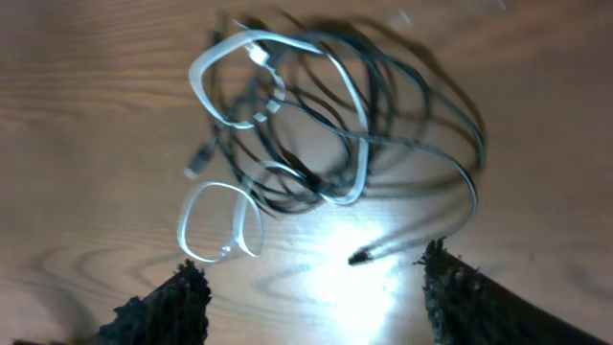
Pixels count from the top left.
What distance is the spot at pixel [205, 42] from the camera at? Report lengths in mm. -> 312 millimeters
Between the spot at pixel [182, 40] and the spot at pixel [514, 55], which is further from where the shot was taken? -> The spot at pixel [182, 40]
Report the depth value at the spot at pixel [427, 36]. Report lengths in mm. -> 255 millimeters
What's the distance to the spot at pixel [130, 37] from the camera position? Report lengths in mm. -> 335 millimeters
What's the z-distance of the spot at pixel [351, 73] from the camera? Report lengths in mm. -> 280 millimeters
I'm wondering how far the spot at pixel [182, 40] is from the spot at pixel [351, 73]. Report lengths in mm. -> 179 millimeters
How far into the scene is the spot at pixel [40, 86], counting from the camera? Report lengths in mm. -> 391 millimeters
